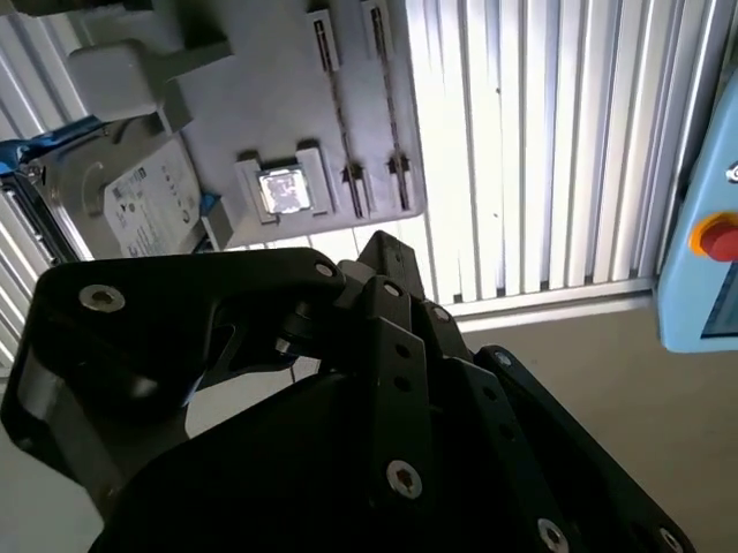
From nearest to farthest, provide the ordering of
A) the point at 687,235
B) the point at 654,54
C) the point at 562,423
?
the point at 562,423 → the point at 654,54 → the point at 687,235

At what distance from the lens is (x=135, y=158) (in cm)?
27.5

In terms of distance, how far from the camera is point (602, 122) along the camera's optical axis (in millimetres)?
339

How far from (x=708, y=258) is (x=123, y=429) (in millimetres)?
421

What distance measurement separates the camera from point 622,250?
15.69 inches

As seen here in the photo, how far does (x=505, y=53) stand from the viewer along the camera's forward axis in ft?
1.030

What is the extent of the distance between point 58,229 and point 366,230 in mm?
226

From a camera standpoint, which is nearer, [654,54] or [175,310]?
[175,310]

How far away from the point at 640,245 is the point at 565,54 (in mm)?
184

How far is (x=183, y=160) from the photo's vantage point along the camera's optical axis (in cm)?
33.3

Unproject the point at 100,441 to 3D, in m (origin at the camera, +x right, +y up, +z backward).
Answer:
(-0.038, -0.024, -0.065)

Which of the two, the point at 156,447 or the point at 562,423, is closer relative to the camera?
the point at 156,447

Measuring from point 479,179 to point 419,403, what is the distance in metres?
0.311

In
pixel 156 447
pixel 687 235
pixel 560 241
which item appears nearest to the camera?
pixel 156 447

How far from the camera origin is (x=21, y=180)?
202 millimetres

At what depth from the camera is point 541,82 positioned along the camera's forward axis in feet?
1.063

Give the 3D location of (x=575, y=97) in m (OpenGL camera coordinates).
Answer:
(0.151, 0.130, -0.329)

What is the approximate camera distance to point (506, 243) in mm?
396

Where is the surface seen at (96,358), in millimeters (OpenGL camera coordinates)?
(-41, -12, -68)

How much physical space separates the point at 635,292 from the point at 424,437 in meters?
0.429

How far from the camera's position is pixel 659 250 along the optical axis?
400mm

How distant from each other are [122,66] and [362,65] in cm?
16.8
